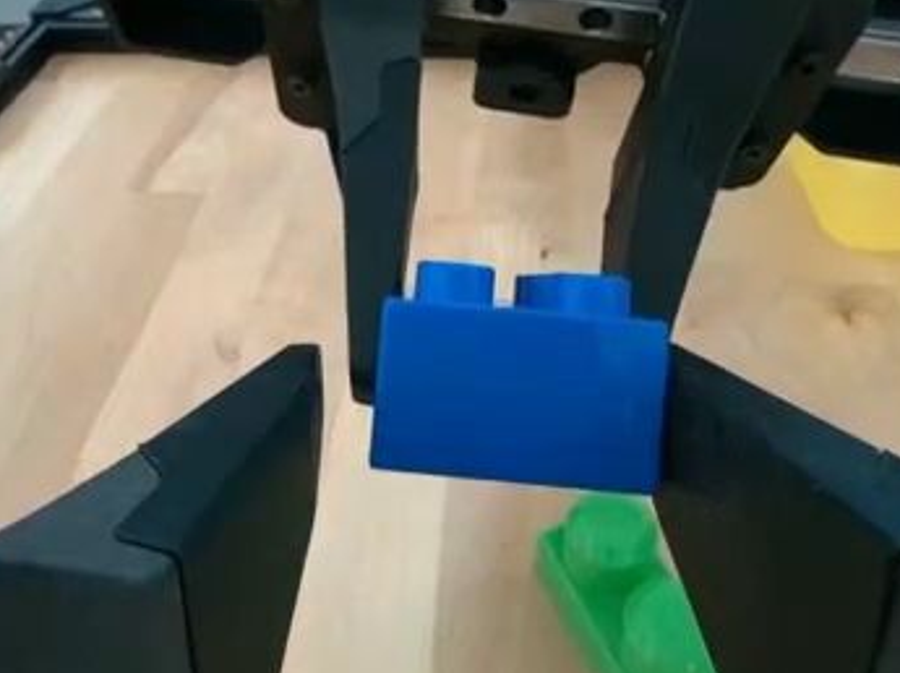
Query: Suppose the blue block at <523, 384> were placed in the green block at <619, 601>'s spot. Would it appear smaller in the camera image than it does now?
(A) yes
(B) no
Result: (A) yes
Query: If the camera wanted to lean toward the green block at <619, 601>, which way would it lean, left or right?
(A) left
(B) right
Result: (B) right
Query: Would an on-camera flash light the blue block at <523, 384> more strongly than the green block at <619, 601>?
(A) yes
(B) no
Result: (A) yes
